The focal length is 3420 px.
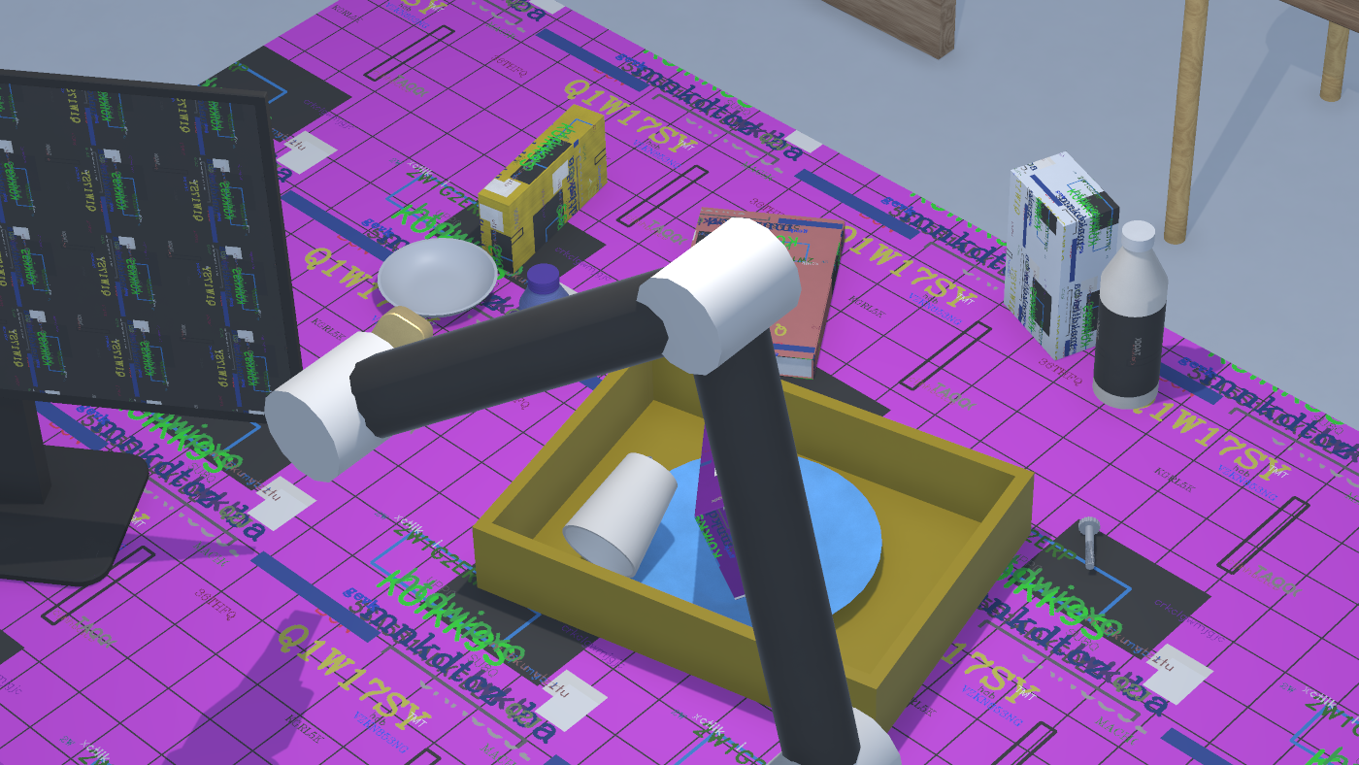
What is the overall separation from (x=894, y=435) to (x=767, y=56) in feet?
5.559

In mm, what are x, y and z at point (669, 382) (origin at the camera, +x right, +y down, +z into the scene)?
(-10, 0, 3197)

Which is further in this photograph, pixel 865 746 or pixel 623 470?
pixel 623 470

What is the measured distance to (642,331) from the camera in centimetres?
249.4

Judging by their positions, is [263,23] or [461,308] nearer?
[461,308]

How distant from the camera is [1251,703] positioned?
2922 mm

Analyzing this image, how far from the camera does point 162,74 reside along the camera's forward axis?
15.424 feet

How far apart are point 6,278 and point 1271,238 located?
1.974 meters

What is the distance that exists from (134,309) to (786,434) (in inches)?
26.52

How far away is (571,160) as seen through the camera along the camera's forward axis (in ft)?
11.125

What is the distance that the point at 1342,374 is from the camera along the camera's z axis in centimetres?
418.6

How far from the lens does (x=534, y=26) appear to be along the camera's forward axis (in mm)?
3680

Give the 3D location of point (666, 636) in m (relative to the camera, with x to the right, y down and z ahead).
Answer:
(-0.011, 0.219, 2.947)

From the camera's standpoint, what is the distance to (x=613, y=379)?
10.298 ft

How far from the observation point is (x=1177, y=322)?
13.990ft

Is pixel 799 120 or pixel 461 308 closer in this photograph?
pixel 461 308

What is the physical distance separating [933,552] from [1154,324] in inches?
11.94
